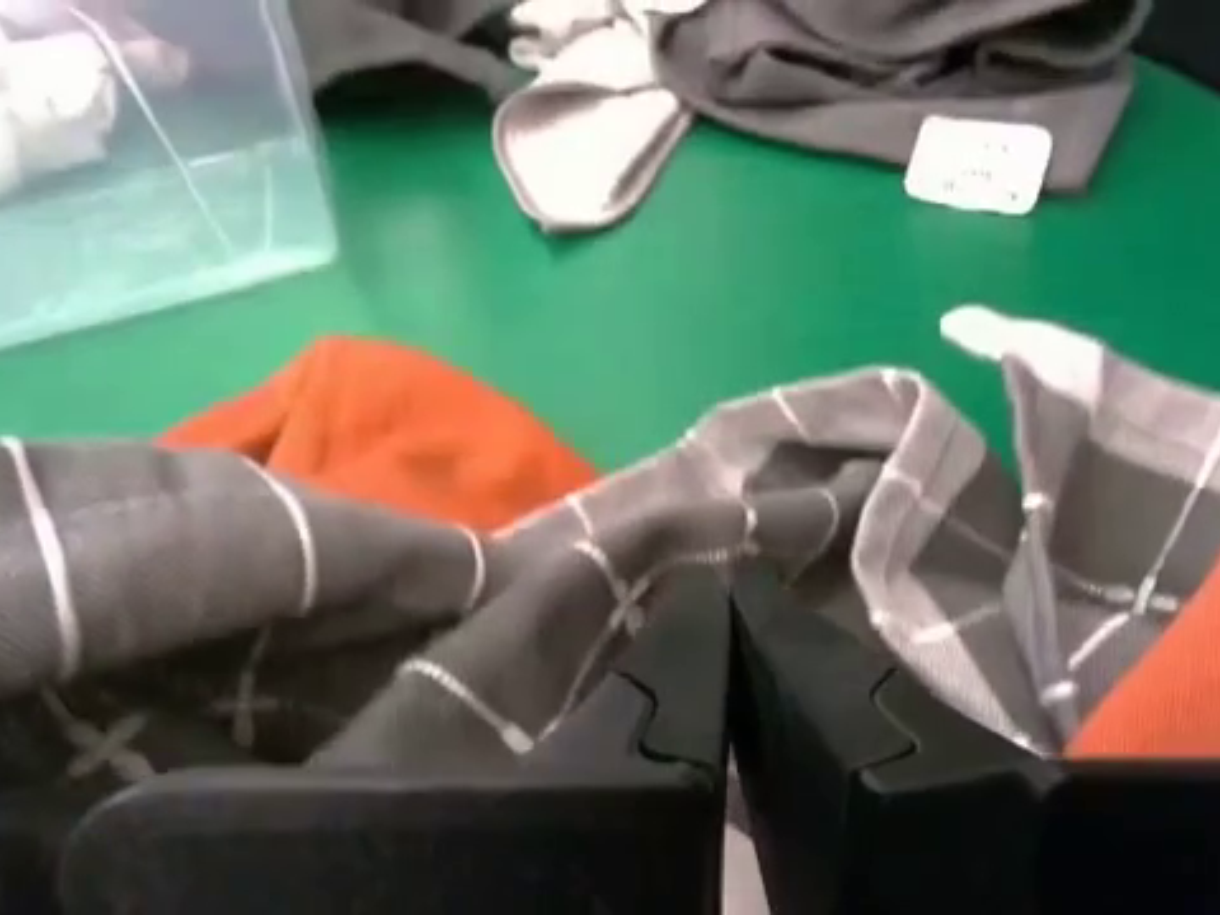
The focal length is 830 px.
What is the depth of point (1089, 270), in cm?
29.5
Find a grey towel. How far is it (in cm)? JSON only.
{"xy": [824, 74], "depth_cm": 37.9}
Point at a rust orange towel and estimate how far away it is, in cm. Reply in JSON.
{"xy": [372, 420], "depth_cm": 23.4}
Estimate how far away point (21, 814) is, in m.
0.110
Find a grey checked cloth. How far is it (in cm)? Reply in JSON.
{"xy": [118, 611], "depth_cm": 10.7}
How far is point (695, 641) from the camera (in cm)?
8.0
